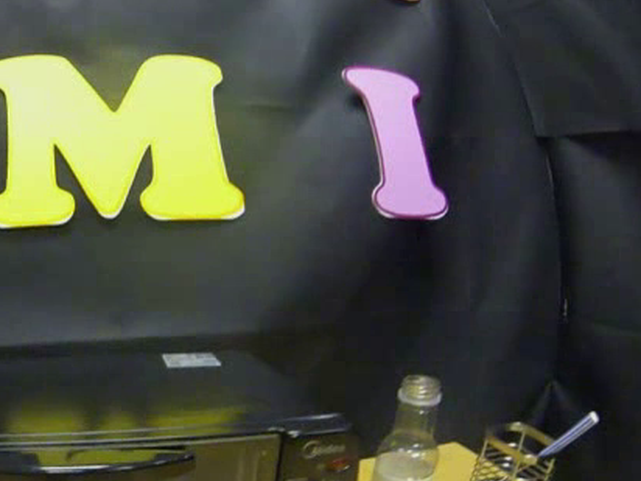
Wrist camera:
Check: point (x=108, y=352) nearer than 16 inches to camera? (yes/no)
no

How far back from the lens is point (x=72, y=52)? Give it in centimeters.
Point (x=72, y=52) sits about 59 centimeters away.

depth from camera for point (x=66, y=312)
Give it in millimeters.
Roughly 511 millimeters.

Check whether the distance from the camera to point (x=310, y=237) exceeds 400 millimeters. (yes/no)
yes

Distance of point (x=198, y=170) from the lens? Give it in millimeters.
Somewhere near 624 millimeters.

